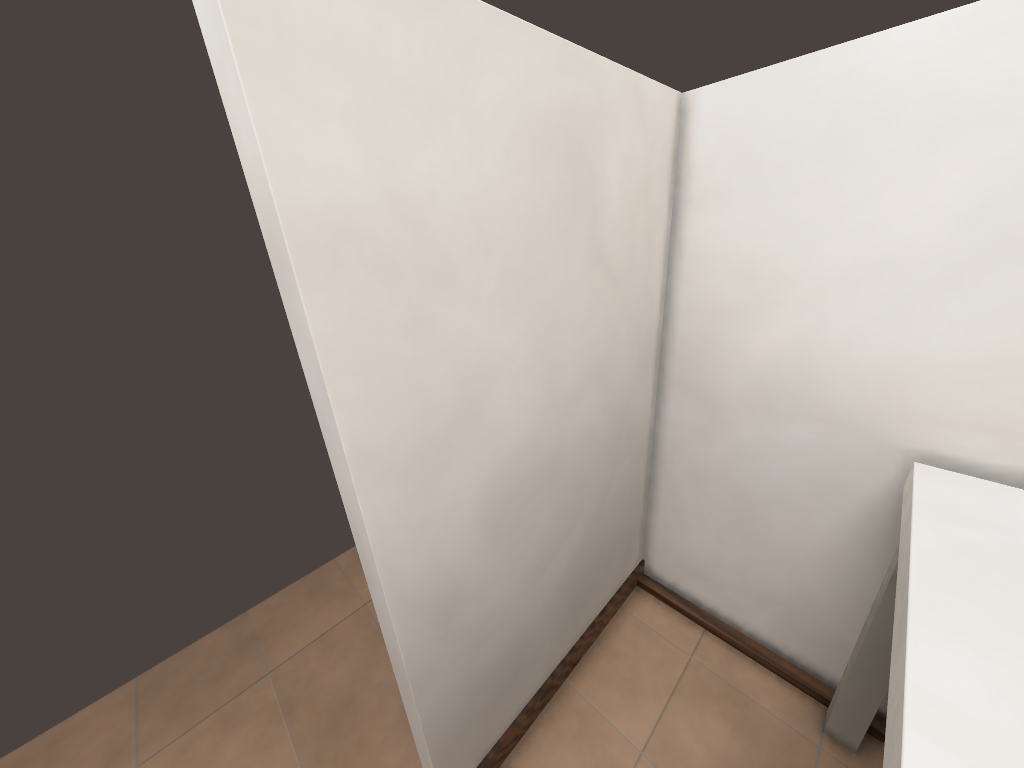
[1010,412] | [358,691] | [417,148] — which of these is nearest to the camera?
[417,148]

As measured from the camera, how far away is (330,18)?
34.2cm

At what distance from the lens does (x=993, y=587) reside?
45.7 cm

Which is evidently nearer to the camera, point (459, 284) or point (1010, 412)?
point (459, 284)

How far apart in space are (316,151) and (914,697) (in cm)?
79.3

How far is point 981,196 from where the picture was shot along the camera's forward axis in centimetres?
57.2

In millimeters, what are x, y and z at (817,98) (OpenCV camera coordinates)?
(552, -516, 664)

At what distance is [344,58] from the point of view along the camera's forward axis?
0.357 m

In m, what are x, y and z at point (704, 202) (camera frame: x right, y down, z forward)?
(0.440, -0.415, 0.839)

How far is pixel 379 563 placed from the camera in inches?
20.42

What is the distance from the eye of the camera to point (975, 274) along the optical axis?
59.9cm

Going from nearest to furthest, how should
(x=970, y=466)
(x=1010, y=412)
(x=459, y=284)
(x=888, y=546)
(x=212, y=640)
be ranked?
(x=459, y=284), (x=1010, y=412), (x=970, y=466), (x=888, y=546), (x=212, y=640)

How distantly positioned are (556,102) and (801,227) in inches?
21.75

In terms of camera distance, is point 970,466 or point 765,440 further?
point 765,440

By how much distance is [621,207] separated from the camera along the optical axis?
74.0cm

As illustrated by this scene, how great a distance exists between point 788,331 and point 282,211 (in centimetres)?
94.0

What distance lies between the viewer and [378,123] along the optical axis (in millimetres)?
391

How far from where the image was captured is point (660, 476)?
1154mm

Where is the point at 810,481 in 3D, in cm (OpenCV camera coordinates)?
(70.0, 22.9, 86.2)

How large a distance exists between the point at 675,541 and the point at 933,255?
3.090 feet

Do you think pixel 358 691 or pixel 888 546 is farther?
pixel 358 691

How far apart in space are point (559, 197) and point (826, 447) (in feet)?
2.612

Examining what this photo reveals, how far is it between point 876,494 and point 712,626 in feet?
2.100
